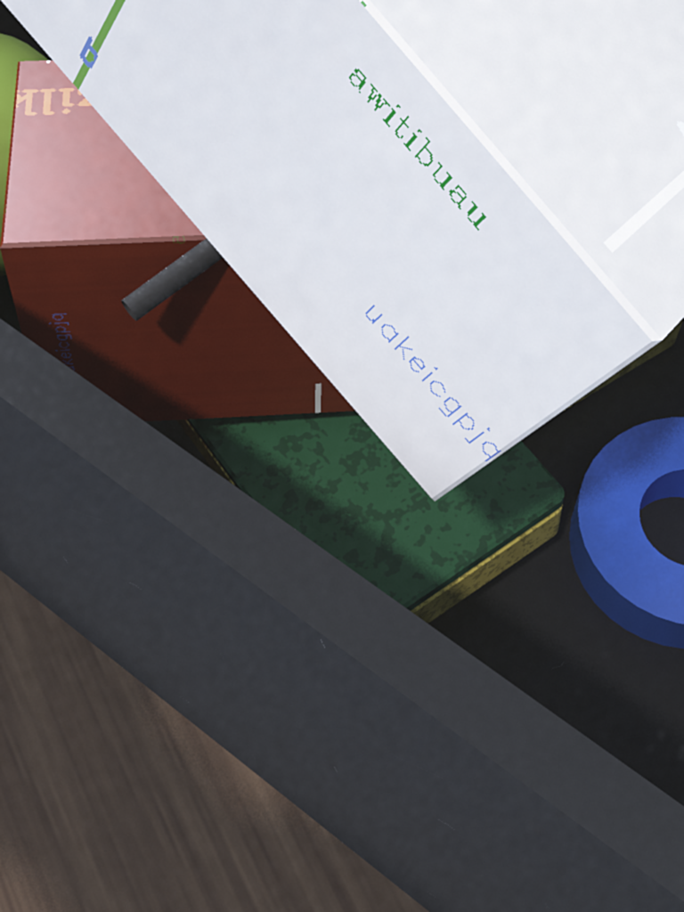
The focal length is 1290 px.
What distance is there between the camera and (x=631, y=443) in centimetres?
39.2

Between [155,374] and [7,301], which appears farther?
[7,301]

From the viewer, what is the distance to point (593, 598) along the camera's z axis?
0.388 meters

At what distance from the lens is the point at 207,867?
1.176 feet

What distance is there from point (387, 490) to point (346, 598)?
13.9 centimetres

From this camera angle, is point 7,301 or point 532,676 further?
point 7,301

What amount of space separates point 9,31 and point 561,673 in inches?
11.61

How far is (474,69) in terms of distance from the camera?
7.25 inches

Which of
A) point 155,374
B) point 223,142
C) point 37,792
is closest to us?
point 223,142

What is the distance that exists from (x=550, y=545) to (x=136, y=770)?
0.462 ft

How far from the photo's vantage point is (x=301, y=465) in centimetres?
35.6

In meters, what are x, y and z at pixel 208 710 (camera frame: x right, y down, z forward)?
(-0.035, 0.067, 0.341)

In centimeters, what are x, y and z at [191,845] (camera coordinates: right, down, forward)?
(-4.2, 10.9, 36.1)

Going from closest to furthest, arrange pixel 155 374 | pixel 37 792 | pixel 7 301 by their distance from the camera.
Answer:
pixel 155 374 → pixel 37 792 → pixel 7 301

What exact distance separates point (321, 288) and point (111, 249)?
98mm

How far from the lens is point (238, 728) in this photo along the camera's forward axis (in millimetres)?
333

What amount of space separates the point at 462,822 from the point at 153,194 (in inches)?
6.20

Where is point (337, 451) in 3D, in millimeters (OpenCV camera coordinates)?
(-1, -1, 357)

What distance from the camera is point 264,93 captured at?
0.198m

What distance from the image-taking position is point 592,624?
1.265 ft

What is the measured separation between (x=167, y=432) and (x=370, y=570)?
0.357 feet

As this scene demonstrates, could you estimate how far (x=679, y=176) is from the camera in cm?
19.8
